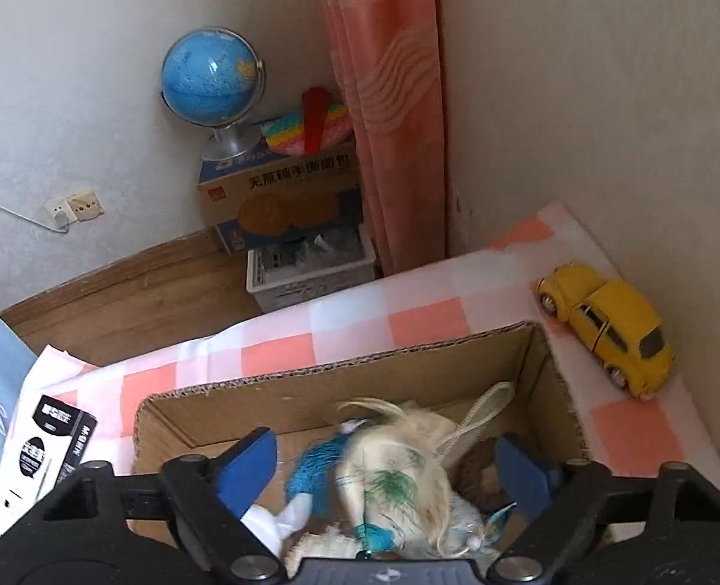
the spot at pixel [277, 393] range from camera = 0.24 m
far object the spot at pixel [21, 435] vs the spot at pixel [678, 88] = the spot at pixel [21, 435]
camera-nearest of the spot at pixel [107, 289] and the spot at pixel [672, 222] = the spot at pixel [672, 222]
